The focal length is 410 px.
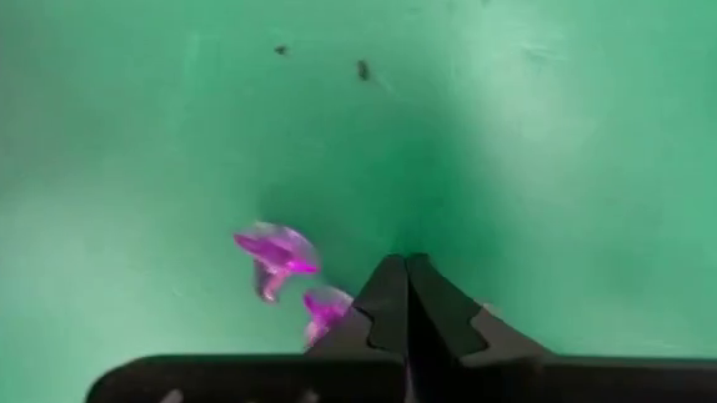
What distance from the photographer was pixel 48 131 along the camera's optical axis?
0.114m

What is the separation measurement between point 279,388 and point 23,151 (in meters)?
0.124

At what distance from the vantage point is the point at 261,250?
113 millimetres

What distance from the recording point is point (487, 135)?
0.325 ft

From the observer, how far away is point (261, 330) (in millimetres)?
118

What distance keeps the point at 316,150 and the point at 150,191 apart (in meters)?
0.049

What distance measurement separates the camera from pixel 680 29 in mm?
89

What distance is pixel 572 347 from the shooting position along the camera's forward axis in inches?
4.21

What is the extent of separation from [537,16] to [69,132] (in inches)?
4.96

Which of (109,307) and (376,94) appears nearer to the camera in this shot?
(376,94)

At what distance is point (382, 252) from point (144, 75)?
0.079 meters

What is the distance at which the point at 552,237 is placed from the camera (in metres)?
0.102

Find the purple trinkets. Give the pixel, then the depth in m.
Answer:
(326, 308), 0.114 m

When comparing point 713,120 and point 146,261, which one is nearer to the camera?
point 713,120

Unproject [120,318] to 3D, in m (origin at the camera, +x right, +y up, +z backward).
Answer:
(-0.072, -0.036, -0.123)

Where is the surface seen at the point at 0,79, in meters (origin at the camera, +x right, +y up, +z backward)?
(-0.099, 0.034, -0.112)

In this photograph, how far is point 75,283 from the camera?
0.123 meters
